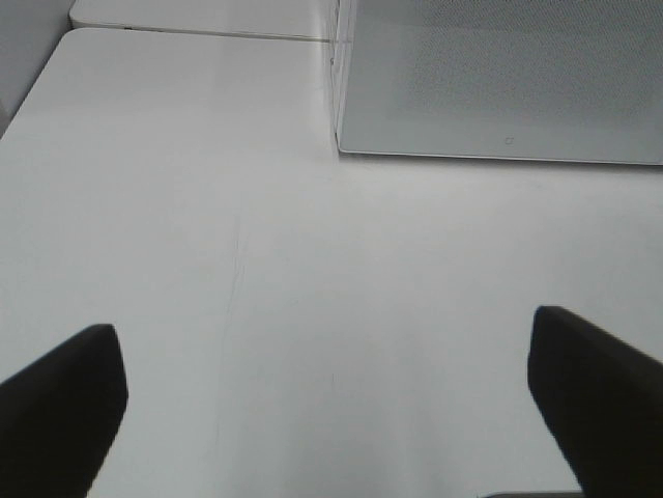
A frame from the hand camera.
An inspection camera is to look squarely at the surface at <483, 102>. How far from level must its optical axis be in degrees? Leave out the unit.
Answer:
0
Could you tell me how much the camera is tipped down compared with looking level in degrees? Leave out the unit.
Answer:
51
